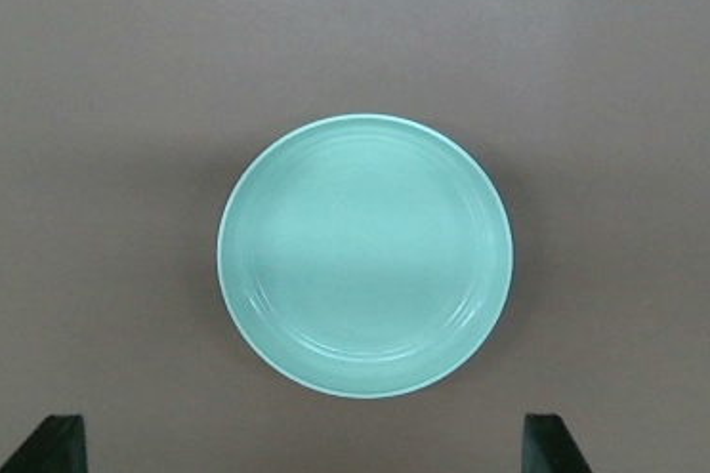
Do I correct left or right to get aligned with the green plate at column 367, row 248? The green plate at column 367, row 248? right.
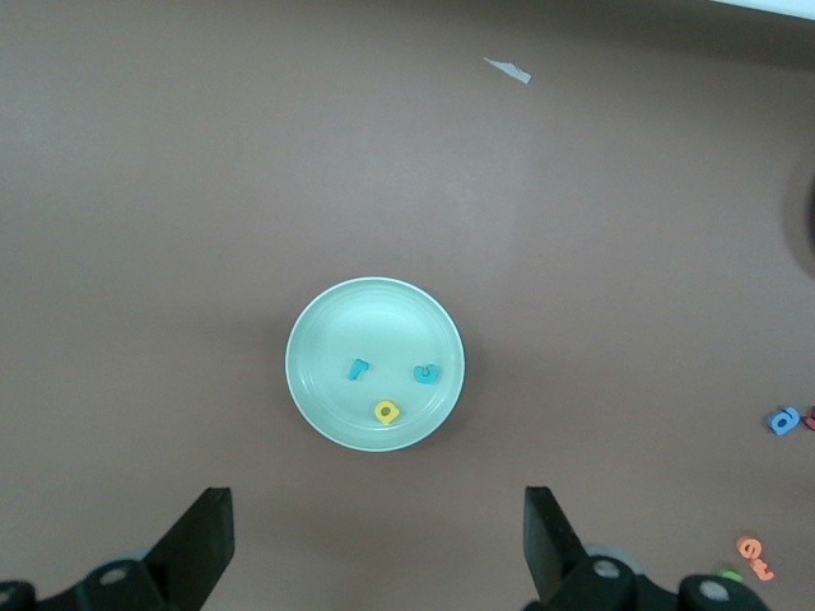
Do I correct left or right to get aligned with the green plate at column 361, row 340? The green plate at column 361, row 340? left.
